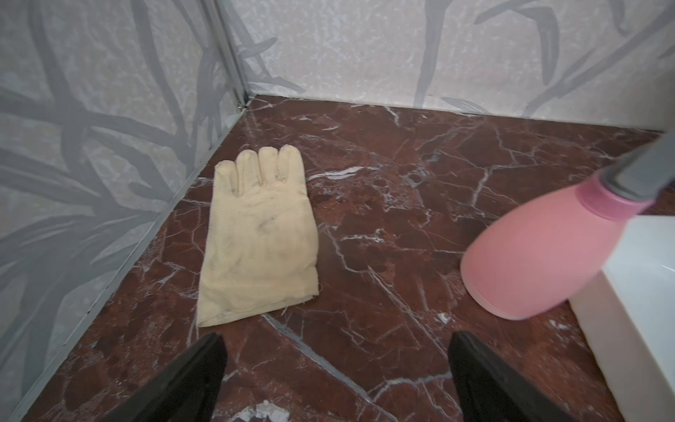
[request] Is the cream glove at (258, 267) within a radius of 20 in around the gripper fingertips?
[reply] yes
[request] How far across, left or right, is the pink bottle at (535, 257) from the jaws? Tell me briefly.
[reply] Just about 6.1 in to the right.
[request] Is the gripper going to be short of the pink bottle even after moving 2 in in the direction it points?
[reply] yes
